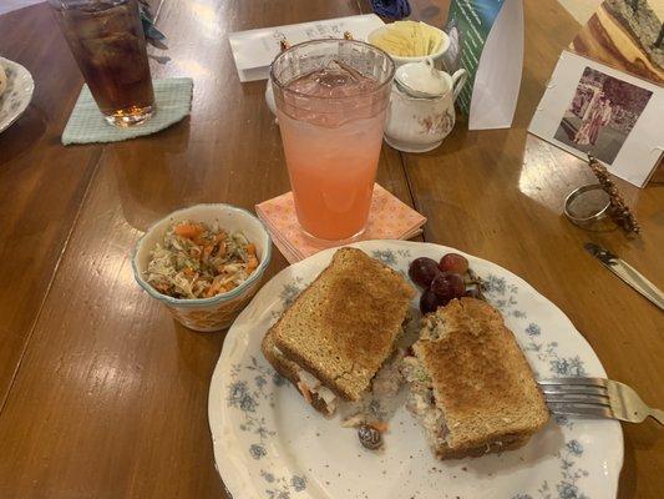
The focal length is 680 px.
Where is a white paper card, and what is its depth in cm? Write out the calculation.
Location: (270, 38)
Opposite edges: (233, 56), (378, 16)
Apparent size = √((378 - 233)² + (56 - 16)²) = 150 px
Actual size ≈ 16.0 cm
Depth = focal length · actual size / apparent size = 680 · 16.0 / 150 = 72.5 cm
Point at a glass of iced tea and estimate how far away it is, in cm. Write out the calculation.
Location: (332, 130)
Opposite edges: (332, 40), (332, 240)
Apparent size = 240 - 40 = 200 px
Actual size ≈ 14.5 cm
Depth = focal length · actual size / apparent size = 680 · 14.5 / 200 = 49.3 cm
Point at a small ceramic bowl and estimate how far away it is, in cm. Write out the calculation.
Location: (217, 303)
Opposite edges: (177, 319), (239, 208)
Apparent size = √((239 - 177)² + (319 - 208)²) = 127 px
Actual size ≈ 8.6 cm
Depth = focal length · actual size / apparent size = 680 · 8.6 / 127 = 46.0 cm
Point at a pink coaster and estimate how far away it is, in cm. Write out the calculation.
Location: (376, 226)
Opposite edges: (268, 227), (425, 218)
Apparent size = √((425 - 268)² + (227 - 218)²) = 157 px
Actual size ≈ 12.6 cm
Depth = focal length · actual size / apparent size = 680 · 12.6 / 157 = 54.6 cm
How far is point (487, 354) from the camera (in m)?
0.44
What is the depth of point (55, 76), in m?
0.71
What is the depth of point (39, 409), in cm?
43.9
